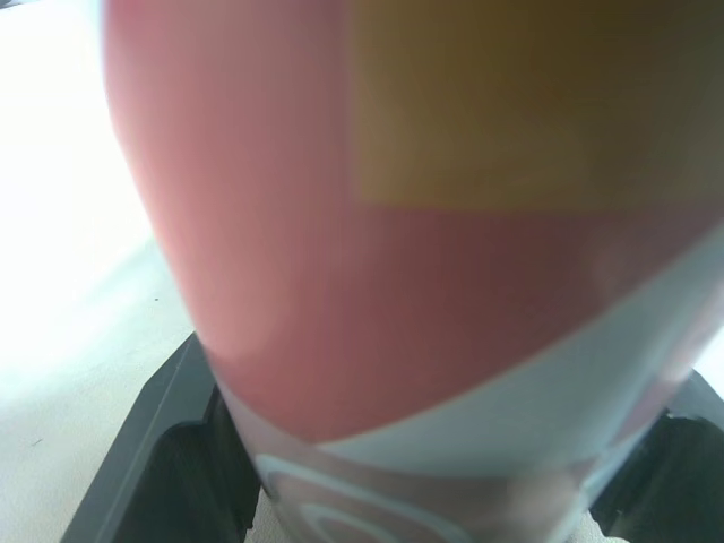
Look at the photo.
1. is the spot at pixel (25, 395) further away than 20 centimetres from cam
no
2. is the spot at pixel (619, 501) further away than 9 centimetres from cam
no
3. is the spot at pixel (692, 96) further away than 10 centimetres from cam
no
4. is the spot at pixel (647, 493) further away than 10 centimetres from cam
no
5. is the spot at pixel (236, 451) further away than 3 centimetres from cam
yes
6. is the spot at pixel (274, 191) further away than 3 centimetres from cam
yes
